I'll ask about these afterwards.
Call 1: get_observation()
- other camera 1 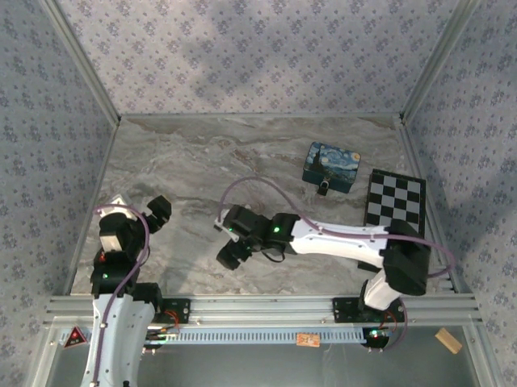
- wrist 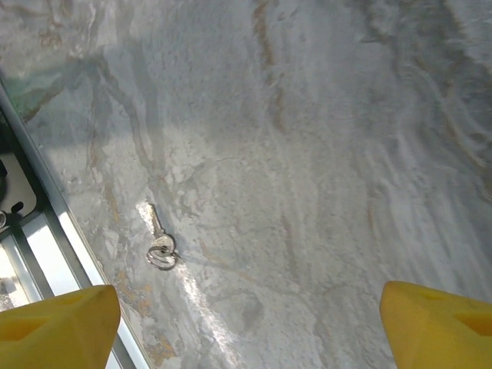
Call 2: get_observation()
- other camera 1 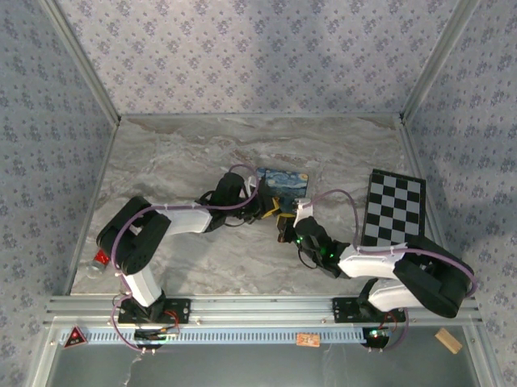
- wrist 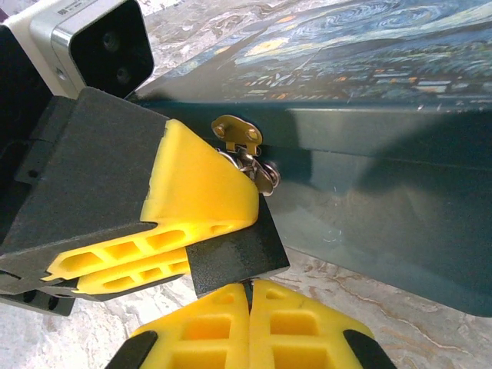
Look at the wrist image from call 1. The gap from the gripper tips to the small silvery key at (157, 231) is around 0.140 m.
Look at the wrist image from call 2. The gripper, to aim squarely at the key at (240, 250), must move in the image up.
